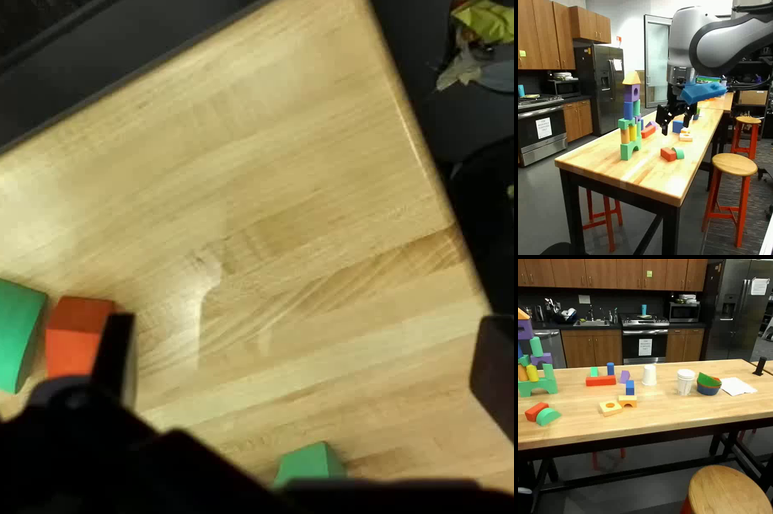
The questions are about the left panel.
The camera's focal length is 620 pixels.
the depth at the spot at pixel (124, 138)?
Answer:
The spot at pixel (124, 138) sits about 0.344 m away.
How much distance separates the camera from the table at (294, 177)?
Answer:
Depth: 0.356 m.
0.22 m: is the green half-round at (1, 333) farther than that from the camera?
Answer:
yes
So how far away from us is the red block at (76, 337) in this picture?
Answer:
Close to 0.370 m.
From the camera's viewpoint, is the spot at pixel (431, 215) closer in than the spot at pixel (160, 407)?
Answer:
yes
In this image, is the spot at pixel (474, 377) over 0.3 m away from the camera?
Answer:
no
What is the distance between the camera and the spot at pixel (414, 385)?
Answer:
Looks like 0.433 m.
